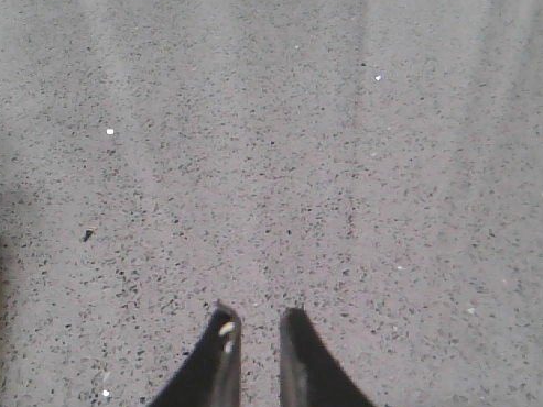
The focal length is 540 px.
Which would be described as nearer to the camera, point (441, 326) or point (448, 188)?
point (441, 326)

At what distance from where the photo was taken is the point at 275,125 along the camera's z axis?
1.179ft

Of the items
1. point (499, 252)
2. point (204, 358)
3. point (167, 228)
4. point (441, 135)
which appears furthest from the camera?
point (441, 135)

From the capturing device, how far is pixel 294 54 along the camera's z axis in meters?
0.428

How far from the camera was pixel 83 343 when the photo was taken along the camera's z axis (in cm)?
24.5

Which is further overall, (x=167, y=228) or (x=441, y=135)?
(x=441, y=135)

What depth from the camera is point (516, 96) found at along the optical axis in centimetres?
37.0

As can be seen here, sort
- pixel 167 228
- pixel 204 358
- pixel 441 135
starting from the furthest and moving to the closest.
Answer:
pixel 441 135
pixel 167 228
pixel 204 358

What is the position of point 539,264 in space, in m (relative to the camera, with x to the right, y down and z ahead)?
(0.129, 0.030, 0.266)

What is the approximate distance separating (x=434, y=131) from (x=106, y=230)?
0.210 m

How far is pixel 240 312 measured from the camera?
253 mm

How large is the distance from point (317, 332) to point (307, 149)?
24.6cm

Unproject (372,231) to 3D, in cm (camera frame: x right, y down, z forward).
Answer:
(5.4, 1.5, 28.7)

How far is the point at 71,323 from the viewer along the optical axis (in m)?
0.253

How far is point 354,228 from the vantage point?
0.289 meters

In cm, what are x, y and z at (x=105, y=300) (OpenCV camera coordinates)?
(-8.1, 4.7, 26.1)

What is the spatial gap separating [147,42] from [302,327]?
0.401 metres

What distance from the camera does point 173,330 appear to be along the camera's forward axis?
0.813 feet

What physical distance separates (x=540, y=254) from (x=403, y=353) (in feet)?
0.303

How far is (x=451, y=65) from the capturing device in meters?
0.403

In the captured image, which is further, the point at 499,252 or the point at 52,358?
the point at 499,252

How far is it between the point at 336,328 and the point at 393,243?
0.061 metres

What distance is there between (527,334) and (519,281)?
3.0 cm
